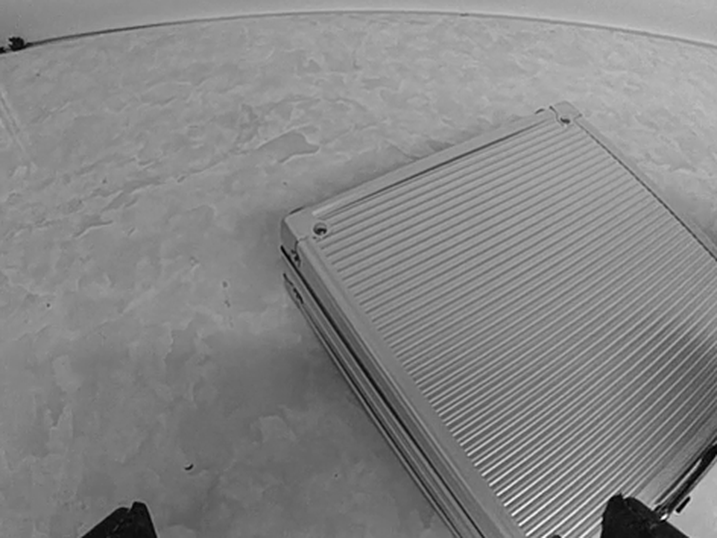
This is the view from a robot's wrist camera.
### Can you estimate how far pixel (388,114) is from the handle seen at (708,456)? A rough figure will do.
Looks like 32 cm.

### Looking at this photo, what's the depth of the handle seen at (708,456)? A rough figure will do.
20 cm or so.

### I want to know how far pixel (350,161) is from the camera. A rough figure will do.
Roughly 37 cm from the viewpoint.

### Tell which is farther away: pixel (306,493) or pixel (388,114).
It would be pixel (388,114).

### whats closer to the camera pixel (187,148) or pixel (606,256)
Pixel (606,256), by the look of it.

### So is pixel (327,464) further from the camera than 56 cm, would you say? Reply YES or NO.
NO

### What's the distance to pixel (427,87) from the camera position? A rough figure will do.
42 cm.

